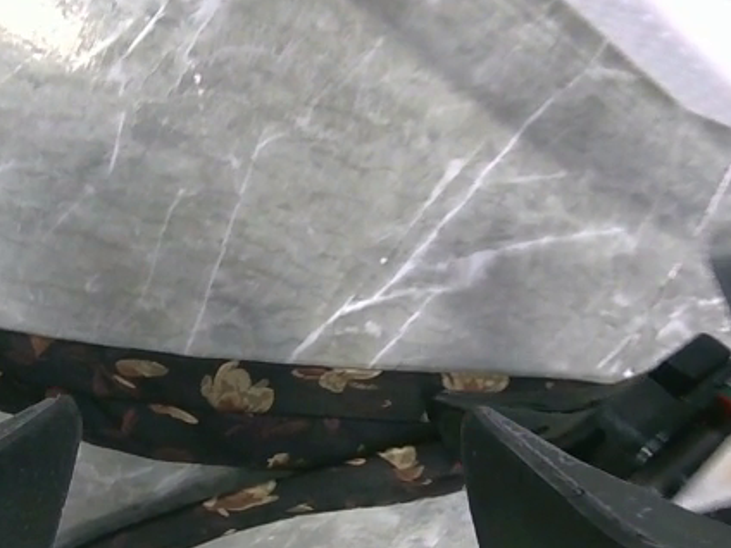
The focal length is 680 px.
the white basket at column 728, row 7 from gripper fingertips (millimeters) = 155
